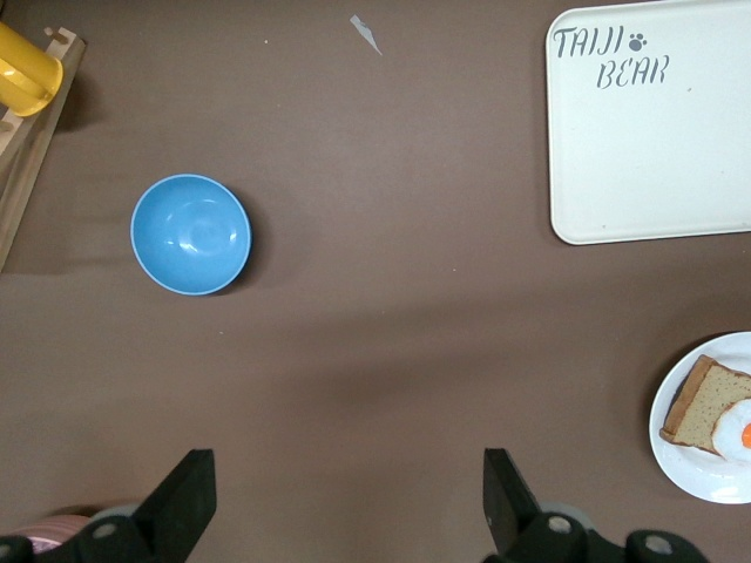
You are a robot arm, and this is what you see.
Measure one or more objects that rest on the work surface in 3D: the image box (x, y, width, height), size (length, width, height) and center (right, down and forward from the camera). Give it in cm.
1. blue bowl: [130, 174, 122, 122], [13.3, 12.8, 4.4], [-21.2, -5.4, 53.8] cm

